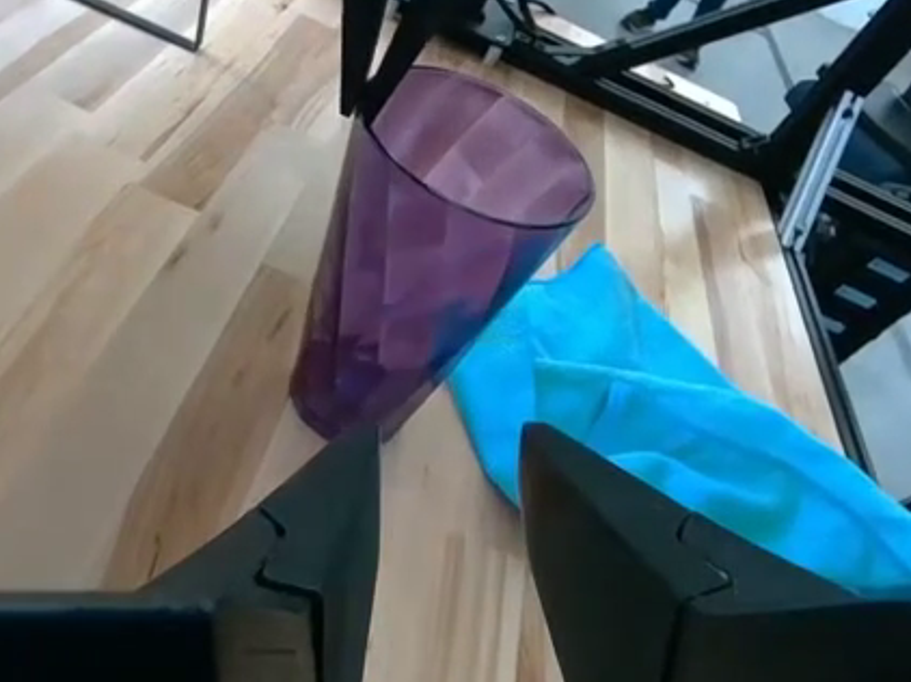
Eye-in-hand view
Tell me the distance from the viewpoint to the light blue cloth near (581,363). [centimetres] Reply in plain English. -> About 41.8 cm from the camera.
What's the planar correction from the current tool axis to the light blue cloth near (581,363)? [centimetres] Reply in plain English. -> Move the gripper 9.9 cm to the right and 10.2 cm down.
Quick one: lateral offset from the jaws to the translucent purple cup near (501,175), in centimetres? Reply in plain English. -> 3.1 cm to the right, roughly.
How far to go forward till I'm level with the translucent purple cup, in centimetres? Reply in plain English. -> Approx. 19.1 cm.
